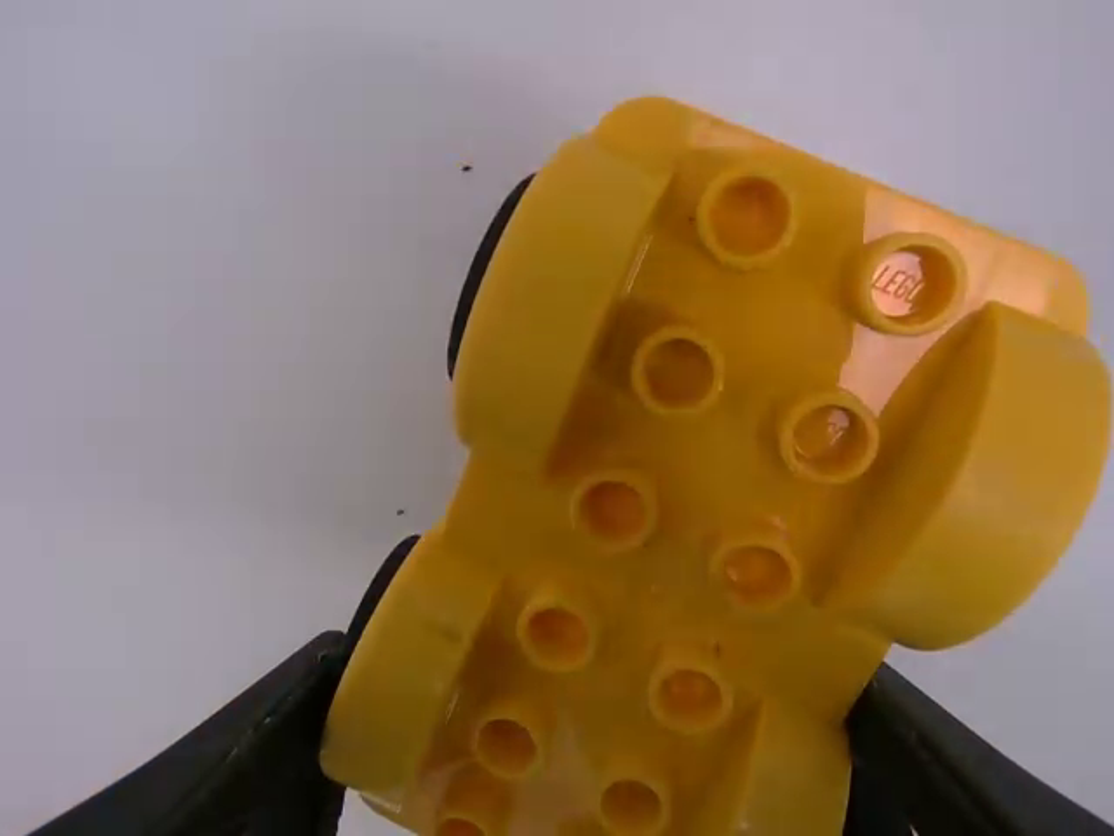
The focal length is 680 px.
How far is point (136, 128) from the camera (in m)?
0.127
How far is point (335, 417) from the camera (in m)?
0.138
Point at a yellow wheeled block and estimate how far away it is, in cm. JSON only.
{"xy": [679, 472], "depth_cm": 7.0}
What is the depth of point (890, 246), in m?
0.062
